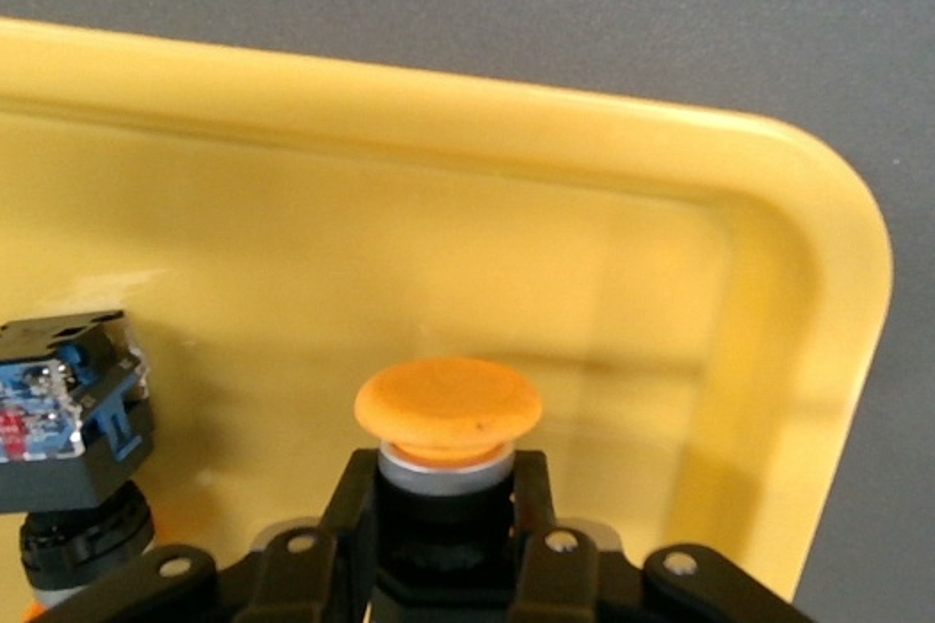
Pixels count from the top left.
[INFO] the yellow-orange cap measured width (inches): 1.5
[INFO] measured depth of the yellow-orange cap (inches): 5.5
